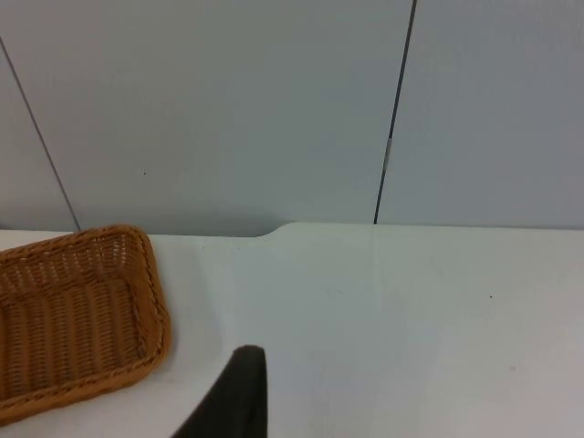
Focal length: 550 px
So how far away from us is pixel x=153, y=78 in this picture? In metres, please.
0.590
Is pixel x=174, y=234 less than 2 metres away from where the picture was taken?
Yes.
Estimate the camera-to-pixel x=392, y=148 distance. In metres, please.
0.646
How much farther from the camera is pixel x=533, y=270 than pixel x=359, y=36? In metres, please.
0.153
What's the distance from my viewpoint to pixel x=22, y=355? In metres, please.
0.600
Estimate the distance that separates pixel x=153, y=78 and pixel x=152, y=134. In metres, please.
0.077
